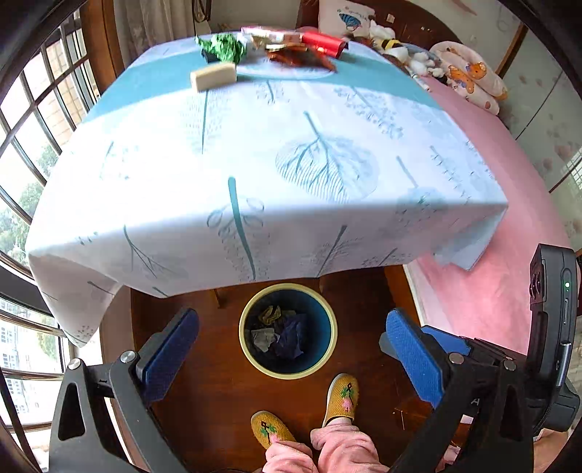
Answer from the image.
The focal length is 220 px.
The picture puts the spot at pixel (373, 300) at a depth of 83 cm.
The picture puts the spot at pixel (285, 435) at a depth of 53 cm.
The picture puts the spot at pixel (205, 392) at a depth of 62 cm.
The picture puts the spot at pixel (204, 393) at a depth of 61 cm.
